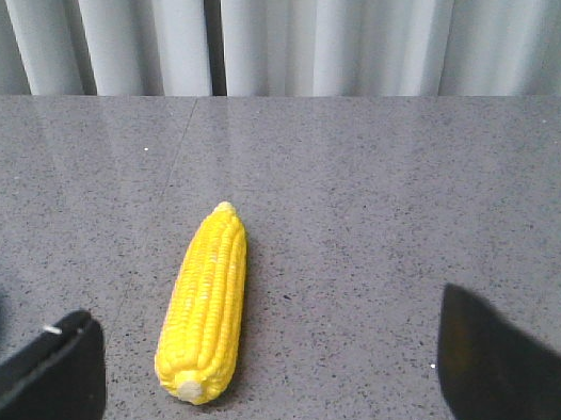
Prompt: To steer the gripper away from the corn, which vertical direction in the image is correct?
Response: up

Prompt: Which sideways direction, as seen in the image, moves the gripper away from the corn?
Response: right

